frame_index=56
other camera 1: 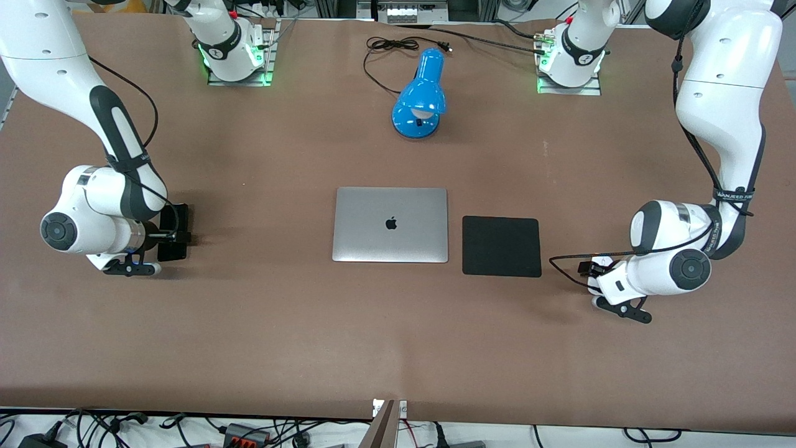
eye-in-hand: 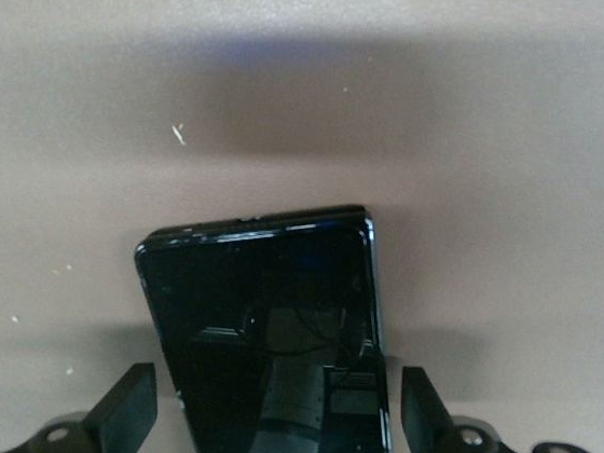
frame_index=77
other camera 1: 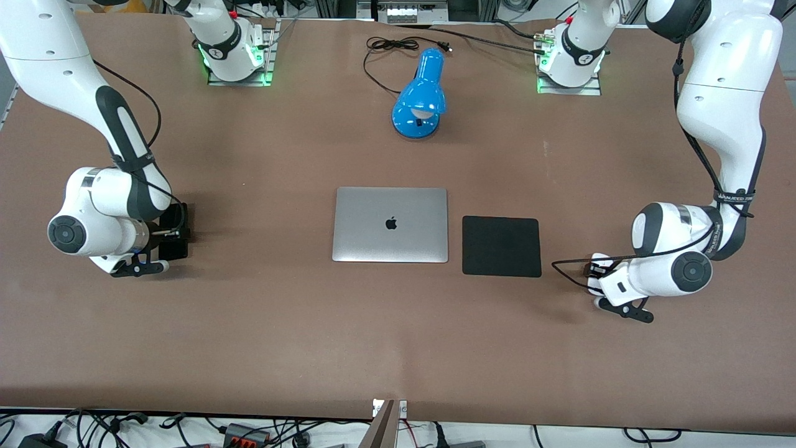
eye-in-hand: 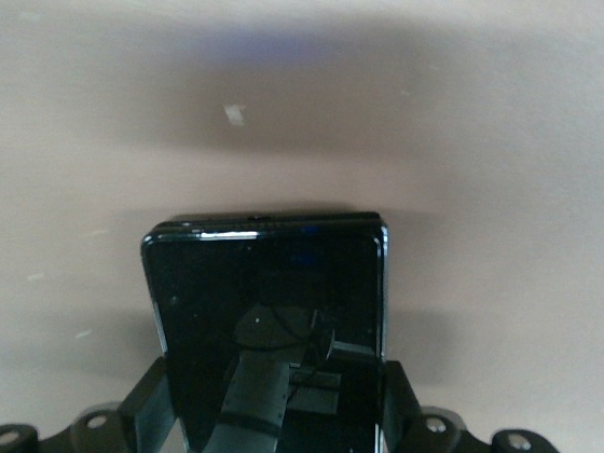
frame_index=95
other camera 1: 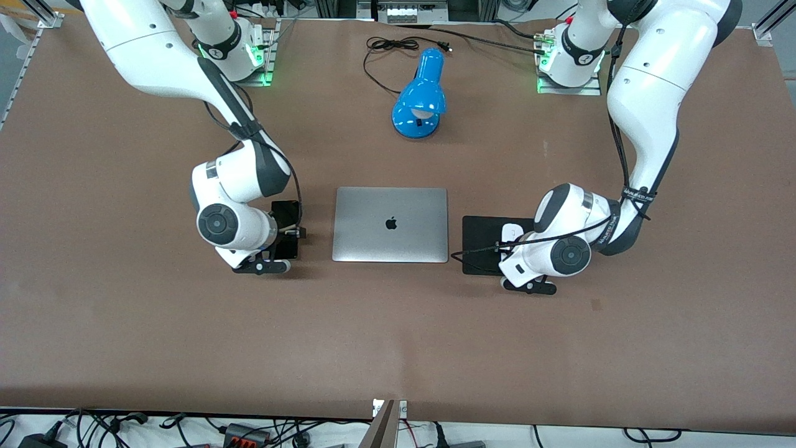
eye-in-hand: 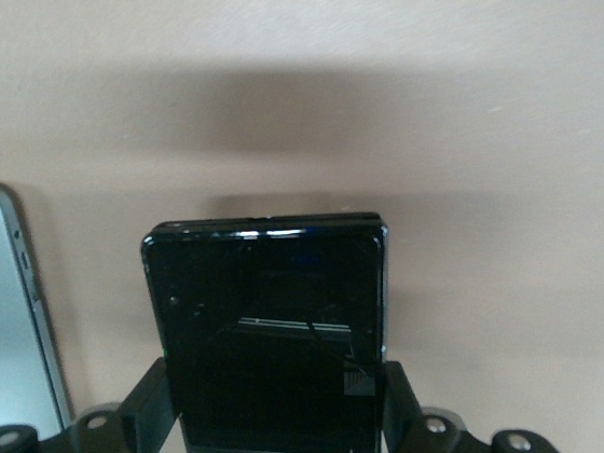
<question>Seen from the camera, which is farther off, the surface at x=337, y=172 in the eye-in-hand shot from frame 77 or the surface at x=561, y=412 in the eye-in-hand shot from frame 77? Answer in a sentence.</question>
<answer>Out of the surface at x=337, y=172 in the eye-in-hand shot from frame 77 and the surface at x=561, y=412 in the eye-in-hand shot from frame 77, the one further from the camera is the surface at x=561, y=412 in the eye-in-hand shot from frame 77.</answer>
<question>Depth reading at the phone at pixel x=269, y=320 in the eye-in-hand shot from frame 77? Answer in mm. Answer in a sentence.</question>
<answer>The scene depth at the phone at pixel x=269, y=320 in the eye-in-hand shot from frame 77 is 126mm.</answer>
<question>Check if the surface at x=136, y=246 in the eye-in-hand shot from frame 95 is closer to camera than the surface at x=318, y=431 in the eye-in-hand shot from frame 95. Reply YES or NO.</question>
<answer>NO.</answer>
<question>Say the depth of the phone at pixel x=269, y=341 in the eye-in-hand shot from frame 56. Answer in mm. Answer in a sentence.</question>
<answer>The image puts the phone at pixel x=269, y=341 in the eye-in-hand shot from frame 56 at a depth of 129mm.</answer>
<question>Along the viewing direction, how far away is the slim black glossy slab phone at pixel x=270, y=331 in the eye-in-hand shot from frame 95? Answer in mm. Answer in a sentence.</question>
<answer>The slim black glossy slab phone at pixel x=270, y=331 in the eye-in-hand shot from frame 95 has a depth from the camera of 130mm.</answer>
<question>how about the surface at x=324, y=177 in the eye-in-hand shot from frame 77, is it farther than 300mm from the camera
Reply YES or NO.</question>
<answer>NO.</answer>
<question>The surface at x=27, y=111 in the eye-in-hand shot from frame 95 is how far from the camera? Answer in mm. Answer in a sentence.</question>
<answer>The camera is separated from the surface at x=27, y=111 in the eye-in-hand shot from frame 95 by 163mm.</answer>
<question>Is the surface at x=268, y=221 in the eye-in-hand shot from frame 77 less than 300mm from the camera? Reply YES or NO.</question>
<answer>YES.</answer>
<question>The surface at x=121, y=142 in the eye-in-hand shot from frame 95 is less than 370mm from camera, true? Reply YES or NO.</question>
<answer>YES.</answer>
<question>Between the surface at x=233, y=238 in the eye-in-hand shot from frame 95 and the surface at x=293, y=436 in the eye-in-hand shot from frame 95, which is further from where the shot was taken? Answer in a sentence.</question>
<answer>Comparing how far the surface at x=293, y=436 in the eye-in-hand shot from frame 95 and the surface at x=233, y=238 in the eye-in-hand shot from frame 95 are from the camera, the farther is the surface at x=293, y=436 in the eye-in-hand shot from frame 95.</answer>
